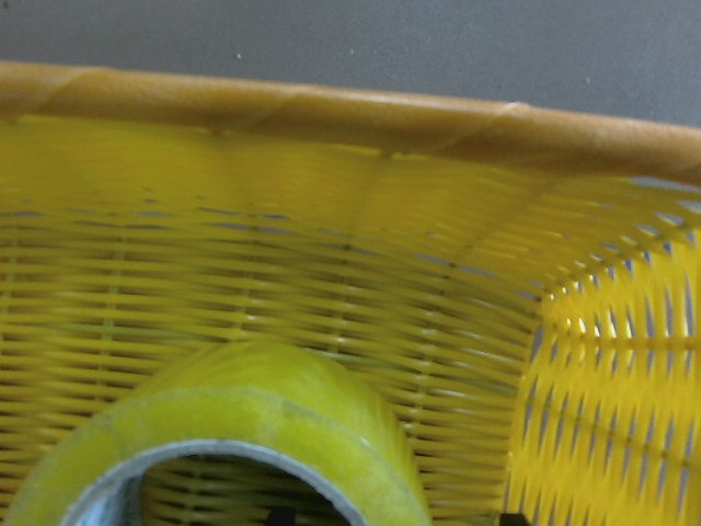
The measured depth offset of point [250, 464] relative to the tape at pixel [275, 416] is 50 millimetres.
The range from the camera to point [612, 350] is 140 millimetres.
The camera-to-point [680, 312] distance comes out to 125 millimetres.
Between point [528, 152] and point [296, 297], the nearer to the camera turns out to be point [528, 152].
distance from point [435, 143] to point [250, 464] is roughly 117 millimetres
